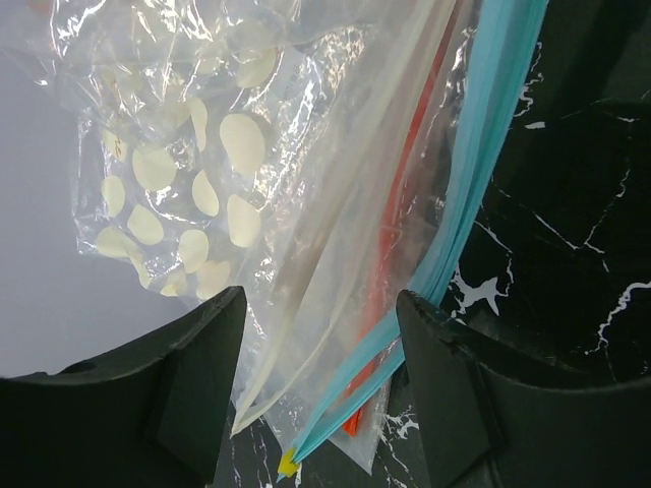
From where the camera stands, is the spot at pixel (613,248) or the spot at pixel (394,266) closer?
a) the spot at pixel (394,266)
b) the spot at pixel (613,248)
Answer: b) the spot at pixel (613,248)
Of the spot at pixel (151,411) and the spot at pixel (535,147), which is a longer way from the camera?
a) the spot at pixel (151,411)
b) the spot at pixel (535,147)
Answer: b) the spot at pixel (535,147)
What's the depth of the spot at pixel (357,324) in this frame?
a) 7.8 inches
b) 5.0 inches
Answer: a) 7.8 inches
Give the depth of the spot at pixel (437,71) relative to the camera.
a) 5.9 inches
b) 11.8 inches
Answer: a) 5.9 inches
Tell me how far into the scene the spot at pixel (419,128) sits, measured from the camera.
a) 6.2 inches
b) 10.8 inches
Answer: a) 6.2 inches
